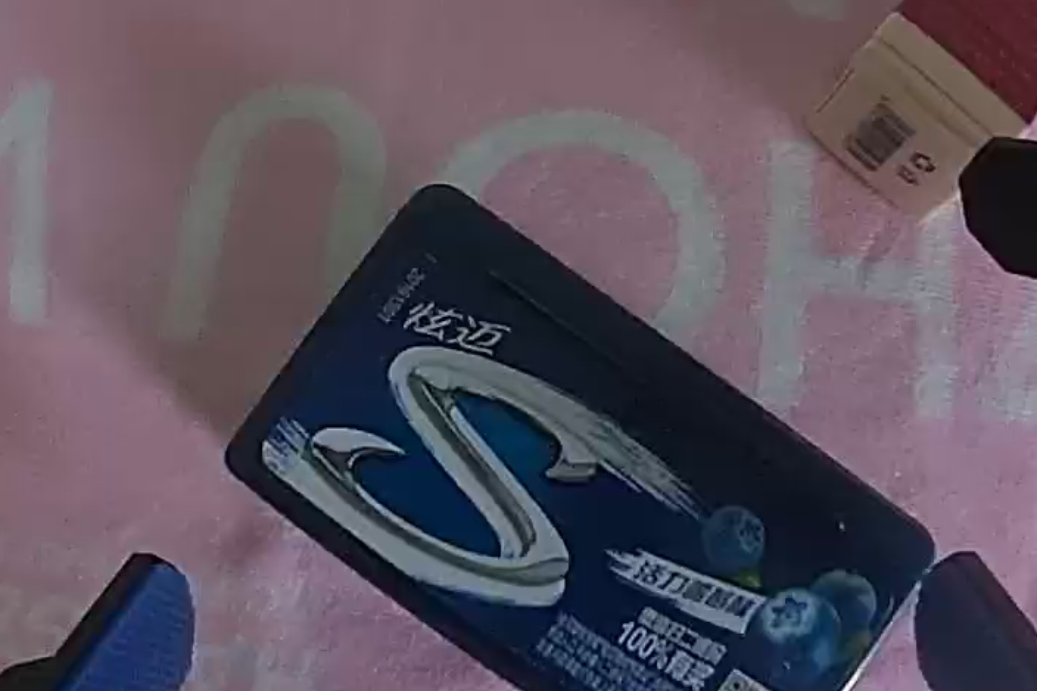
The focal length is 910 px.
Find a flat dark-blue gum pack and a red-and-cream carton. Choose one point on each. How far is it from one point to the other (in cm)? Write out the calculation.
Flat dark-blue gum pack: at (579, 500), depth ≈ 11.8 cm
Red-and-cream carton: at (980, 33), depth ≈ 12.9 cm
Gap in the image plane ≈ 9.5 cm
Depth gap = 12.9 − 11.8 = 1.1 cm
Distance = √(gap in the image plane² + depth gap²) = √(9.5² + 1.1²) = 9.6 cm
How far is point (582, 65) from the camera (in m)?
0.15
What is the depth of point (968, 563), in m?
0.10
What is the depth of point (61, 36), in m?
0.15
